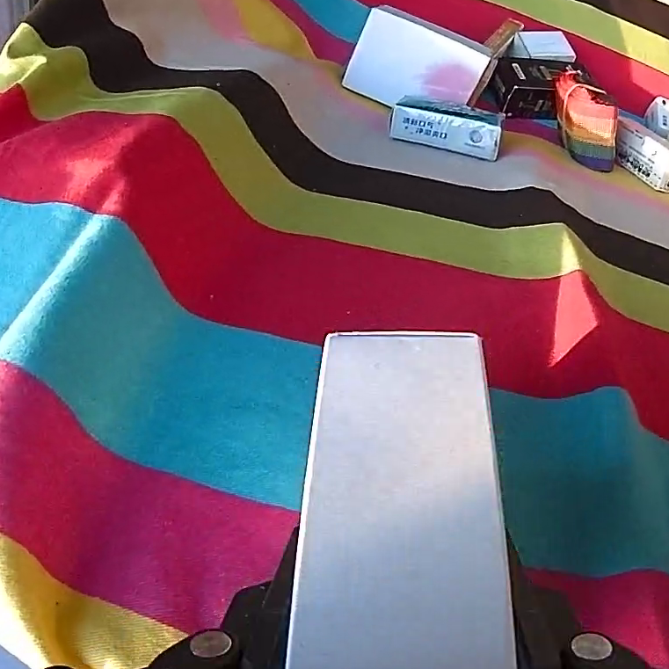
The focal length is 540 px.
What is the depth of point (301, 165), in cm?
26.8
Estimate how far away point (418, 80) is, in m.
0.33
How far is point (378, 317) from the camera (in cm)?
19.9
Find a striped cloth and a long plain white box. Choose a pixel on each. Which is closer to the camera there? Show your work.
Striped cloth: pixel (71, 412), depth ≈ 13.3 cm
Long plain white box: pixel (403, 607), depth ≈ 8.1 cm
Comparison: 8.1 < 13.3
Closer: long plain white box
